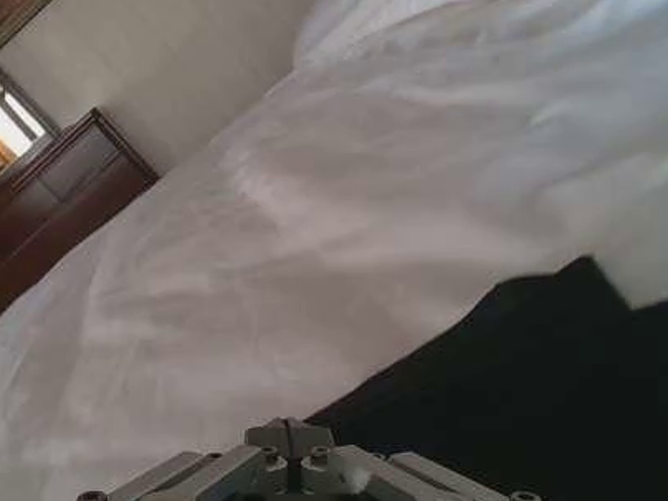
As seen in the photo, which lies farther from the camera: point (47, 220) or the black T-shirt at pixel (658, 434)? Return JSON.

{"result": "point (47, 220)"}

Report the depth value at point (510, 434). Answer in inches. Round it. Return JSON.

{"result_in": 10}

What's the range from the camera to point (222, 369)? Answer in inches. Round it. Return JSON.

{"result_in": 17}

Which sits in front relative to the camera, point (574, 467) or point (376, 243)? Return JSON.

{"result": "point (574, 467)"}

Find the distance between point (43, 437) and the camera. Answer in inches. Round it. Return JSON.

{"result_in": 22}

